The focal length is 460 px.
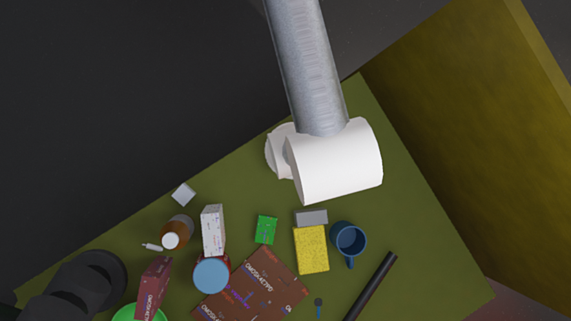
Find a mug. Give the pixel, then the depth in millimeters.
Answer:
(347,240), 1107 millimeters

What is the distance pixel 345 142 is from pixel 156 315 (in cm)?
70.2

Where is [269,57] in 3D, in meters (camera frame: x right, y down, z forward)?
(-0.061, -0.381, 1.724)

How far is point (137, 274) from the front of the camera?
1.06m

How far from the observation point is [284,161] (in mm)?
948

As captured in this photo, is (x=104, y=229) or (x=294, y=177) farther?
(x=104, y=229)

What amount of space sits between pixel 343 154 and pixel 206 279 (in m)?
0.52

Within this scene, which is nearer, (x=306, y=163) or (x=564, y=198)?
(x=306, y=163)

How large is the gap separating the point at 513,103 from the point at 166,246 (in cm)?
65.1

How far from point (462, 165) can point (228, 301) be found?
1.988ft

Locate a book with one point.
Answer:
[254, 292]

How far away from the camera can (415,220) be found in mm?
1127

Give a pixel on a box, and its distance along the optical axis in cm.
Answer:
(213, 230), 91.0 cm

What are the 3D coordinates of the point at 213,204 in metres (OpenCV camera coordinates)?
(-0.167, 0.102, 1.077)

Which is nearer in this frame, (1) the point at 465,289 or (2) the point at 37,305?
(2) the point at 37,305

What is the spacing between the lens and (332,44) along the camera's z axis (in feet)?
5.73

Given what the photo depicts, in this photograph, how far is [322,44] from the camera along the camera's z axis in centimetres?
62.5

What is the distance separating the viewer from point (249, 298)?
1.08 metres

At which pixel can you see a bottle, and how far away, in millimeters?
(177, 232), 914 millimeters

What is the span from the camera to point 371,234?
1.12 meters

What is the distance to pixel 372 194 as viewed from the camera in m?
1.11
